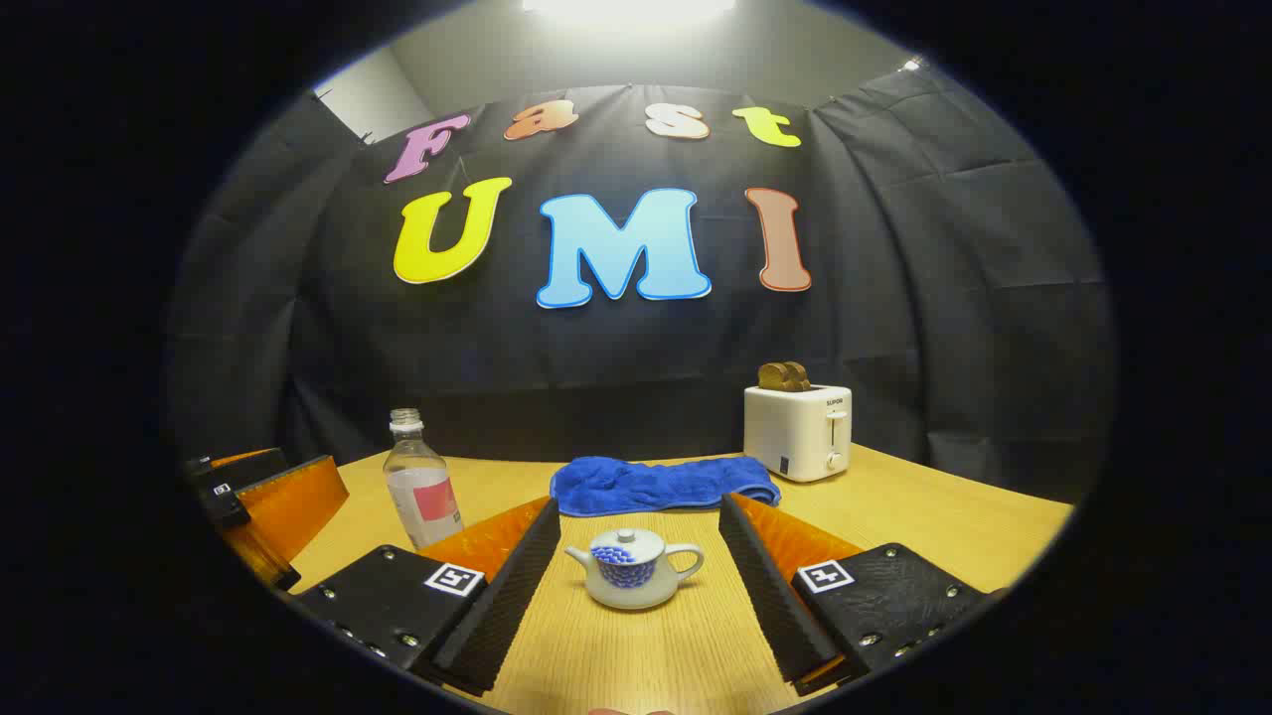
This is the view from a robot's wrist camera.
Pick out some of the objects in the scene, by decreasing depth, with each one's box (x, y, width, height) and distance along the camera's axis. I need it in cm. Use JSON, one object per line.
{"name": "brown letter I", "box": [745, 188, 67, 104], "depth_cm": 69.6}
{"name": "blue letter M", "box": [537, 189, 175, 120], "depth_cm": 67.3}
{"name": "yellow letter U", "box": [394, 178, 118, 106], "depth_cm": 60.2}
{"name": "blue towel", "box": [550, 457, 230, 59], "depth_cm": 47.3}
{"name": "white toaster", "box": [743, 385, 109, 97], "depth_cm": 44.4}
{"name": "clear plastic bottle", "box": [383, 408, 80, 141], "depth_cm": 20.0}
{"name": "blue and white teapot", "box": [564, 528, 141, 82], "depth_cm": 18.8}

